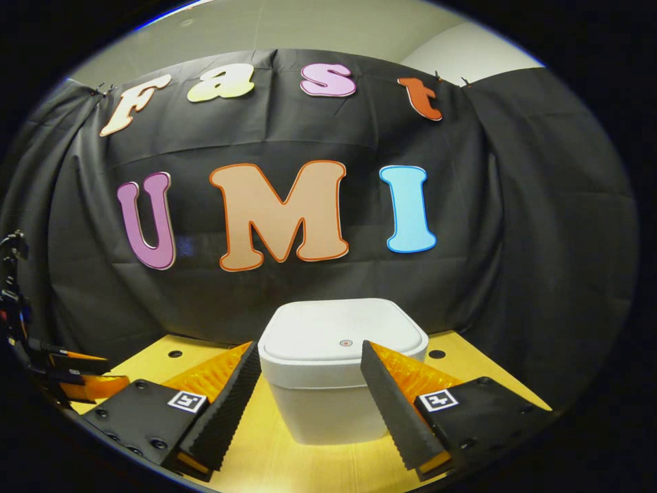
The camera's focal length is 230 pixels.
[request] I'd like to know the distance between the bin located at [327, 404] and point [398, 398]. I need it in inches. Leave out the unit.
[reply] 7.2
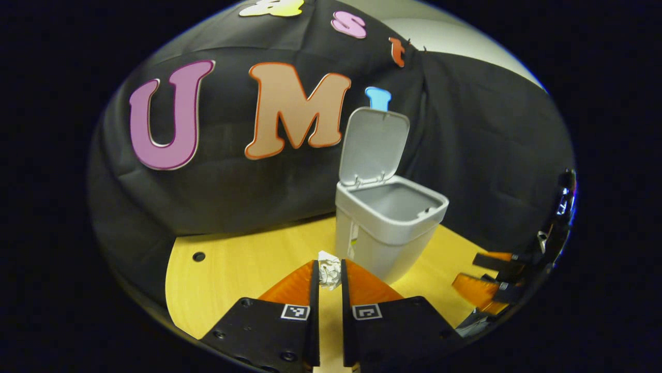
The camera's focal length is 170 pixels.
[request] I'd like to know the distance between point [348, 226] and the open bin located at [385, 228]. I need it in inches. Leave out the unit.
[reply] 4.1
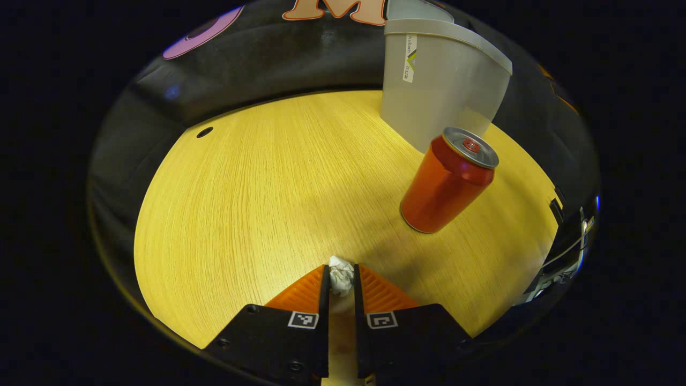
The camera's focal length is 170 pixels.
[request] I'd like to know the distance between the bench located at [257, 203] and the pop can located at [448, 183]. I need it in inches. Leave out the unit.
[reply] 8.0
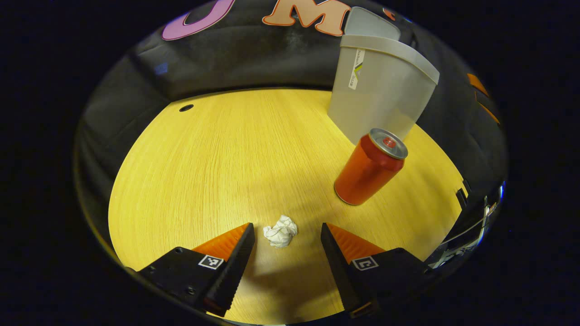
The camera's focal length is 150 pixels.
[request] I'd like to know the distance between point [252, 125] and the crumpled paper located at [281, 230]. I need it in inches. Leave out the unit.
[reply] 10.1
